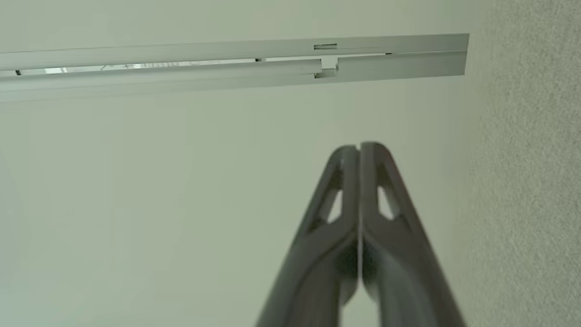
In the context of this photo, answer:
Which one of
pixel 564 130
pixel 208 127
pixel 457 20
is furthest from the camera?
pixel 208 127

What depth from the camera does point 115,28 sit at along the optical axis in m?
0.738

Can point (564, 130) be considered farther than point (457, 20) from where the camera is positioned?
No

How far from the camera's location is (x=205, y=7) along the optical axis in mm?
709

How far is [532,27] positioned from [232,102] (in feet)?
1.957

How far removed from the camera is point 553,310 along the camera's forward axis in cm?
25.5

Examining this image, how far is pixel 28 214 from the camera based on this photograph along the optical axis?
38.44 inches

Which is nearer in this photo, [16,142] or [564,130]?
[564,130]

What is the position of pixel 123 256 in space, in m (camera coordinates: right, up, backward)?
(-0.332, -0.186, -1.043)

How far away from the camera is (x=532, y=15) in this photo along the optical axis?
0.254 metres

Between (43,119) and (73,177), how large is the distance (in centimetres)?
12.6

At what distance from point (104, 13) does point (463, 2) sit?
52.6 centimetres

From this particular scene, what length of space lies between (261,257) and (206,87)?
40.7cm

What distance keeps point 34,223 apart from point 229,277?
0.391 m

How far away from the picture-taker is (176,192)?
0.933m

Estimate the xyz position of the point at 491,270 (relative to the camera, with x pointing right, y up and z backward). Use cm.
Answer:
(14.8, -7.9, -35.0)

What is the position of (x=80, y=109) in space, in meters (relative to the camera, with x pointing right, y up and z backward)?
(-0.340, 0.089, -0.828)

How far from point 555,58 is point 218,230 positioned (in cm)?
82.9

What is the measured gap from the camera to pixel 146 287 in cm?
110.1

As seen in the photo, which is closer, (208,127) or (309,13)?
(309,13)

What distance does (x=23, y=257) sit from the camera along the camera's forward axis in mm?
1050

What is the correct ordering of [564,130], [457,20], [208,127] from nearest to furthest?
1. [564,130]
2. [457,20]
3. [208,127]

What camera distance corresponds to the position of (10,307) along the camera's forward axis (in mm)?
1151
